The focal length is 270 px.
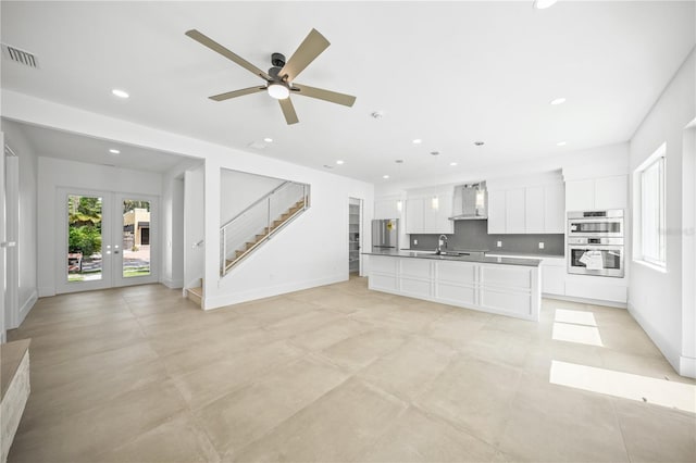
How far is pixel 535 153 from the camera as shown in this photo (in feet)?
17.8

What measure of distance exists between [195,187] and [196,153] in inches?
57.1

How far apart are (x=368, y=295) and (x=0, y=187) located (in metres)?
5.48

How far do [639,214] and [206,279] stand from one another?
24.7 feet

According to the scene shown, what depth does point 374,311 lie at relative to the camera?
4672mm

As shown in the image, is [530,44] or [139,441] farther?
[530,44]

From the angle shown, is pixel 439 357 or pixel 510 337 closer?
pixel 439 357

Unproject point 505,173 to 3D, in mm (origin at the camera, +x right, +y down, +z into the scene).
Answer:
(3710, -1373, 6289)

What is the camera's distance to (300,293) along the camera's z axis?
6059mm

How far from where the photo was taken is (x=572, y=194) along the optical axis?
5.37 metres

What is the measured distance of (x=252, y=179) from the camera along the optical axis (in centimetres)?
720

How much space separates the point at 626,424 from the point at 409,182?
6.77 m

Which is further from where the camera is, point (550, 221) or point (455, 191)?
point (455, 191)

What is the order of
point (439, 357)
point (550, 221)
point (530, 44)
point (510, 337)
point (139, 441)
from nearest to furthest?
point (139, 441)
point (530, 44)
point (439, 357)
point (510, 337)
point (550, 221)

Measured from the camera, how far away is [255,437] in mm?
1805

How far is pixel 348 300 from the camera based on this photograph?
5.45 metres

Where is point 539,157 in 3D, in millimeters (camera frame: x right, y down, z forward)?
(4095, -1589, 5684)

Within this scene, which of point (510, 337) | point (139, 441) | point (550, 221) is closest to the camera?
point (139, 441)

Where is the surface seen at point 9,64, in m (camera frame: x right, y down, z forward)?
(-3.30, -1.62, 2.59)

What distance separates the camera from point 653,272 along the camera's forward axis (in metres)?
3.48

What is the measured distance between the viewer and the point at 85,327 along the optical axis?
391 cm

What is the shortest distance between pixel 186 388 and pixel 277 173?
4.55 meters

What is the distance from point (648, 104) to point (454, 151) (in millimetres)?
2563
